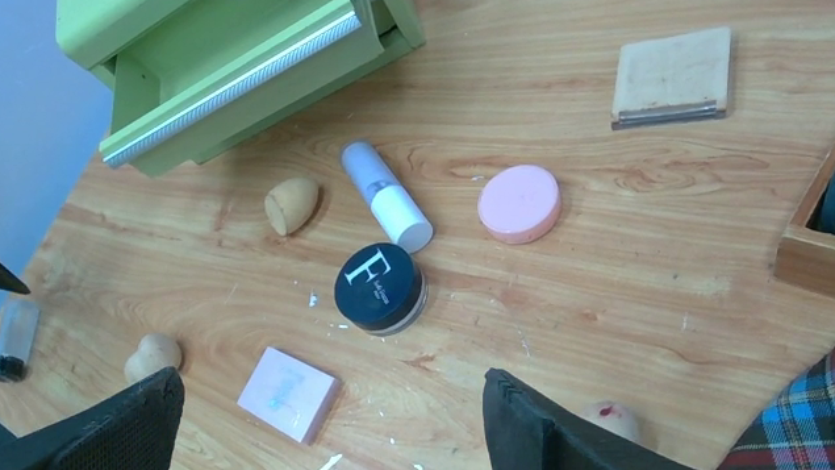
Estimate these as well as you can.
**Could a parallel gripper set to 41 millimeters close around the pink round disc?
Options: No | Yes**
No

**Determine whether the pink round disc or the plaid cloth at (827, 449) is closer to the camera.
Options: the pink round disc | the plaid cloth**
the plaid cloth

